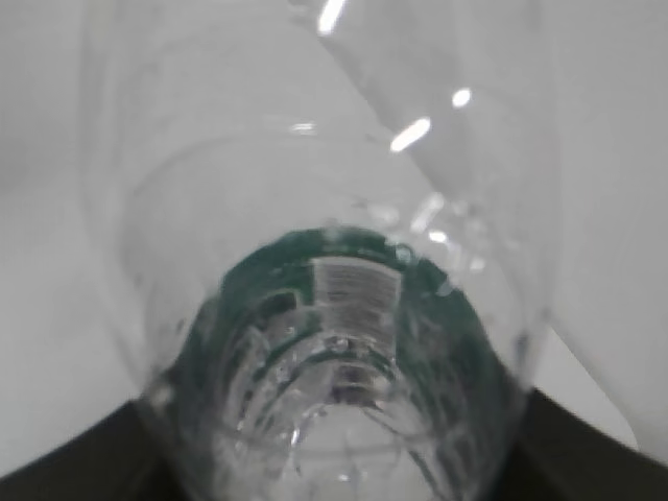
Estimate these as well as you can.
- the spot at pixel 36,169 camera distance: 31.9 cm.
- range the spot at pixel 44,242 to the spot at pixel 36,169: 4.9 cm.
- camera-to-spot at pixel 44,242 distance: 30.5 cm.
- closer to viewer the spot at pixel 16,406 vs the spot at pixel 70,91: The spot at pixel 16,406.
